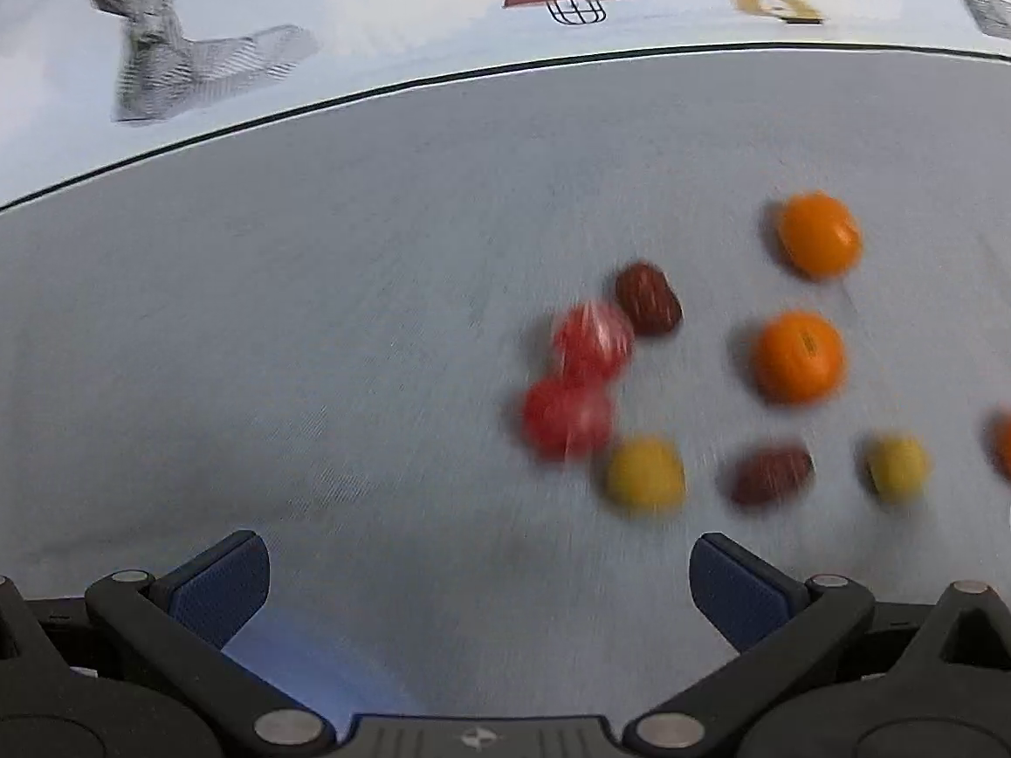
**Question:** Is the smaller orange fruit located at (820,237) located up or down from the yellow fruit located at (645,477), as seen in the picture?
**Answer:** Up.

**Question:** Is the yellow fruit located at (645,477) more than 0.05 meters wide from edge to edge? (Y/N)
**Answer:** N.

**Question:** Seen from the wrist camera, is moving the yellow fruit located at (645,477) toward the smaller orange fruit located at (820,237) a move to the right or to the left?
**Answer:** Right.

